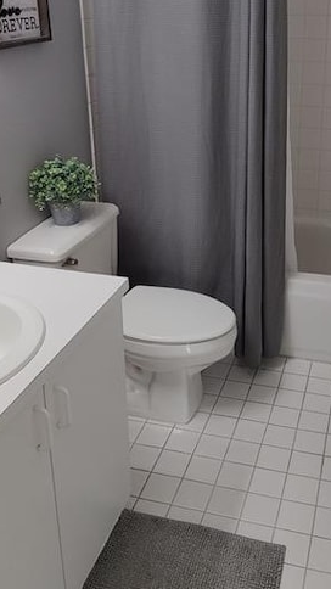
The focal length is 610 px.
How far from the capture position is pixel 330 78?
2673 millimetres

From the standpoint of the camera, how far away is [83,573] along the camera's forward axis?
5.39 feet

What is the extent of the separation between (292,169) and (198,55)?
1148 millimetres

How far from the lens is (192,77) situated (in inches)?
79.4

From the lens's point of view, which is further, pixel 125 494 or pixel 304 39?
pixel 304 39

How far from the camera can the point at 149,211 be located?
2.31 meters

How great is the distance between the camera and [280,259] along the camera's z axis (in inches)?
88.0

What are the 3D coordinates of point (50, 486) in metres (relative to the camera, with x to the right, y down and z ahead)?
(-0.23, 0.38, 1.37)

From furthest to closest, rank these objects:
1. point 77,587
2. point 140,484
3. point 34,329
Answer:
point 140,484, point 77,587, point 34,329

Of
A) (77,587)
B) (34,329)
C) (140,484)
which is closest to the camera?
(34,329)

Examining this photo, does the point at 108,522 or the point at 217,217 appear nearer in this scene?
the point at 108,522

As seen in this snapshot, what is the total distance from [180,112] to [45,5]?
0.56 meters

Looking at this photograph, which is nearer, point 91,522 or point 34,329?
point 34,329

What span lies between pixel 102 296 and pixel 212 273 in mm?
922

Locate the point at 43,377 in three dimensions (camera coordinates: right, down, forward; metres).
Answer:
(-0.23, 0.15, 1.24)

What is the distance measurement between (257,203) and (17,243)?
0.81 m

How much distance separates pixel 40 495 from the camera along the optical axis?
133cm

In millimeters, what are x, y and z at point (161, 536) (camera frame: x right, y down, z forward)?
(-1, 647, 1809)

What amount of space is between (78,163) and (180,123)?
39cm

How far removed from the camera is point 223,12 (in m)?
1.93

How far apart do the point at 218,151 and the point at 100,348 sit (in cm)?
99

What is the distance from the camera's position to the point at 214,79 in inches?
79.8

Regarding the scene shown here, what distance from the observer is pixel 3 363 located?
4.00ft
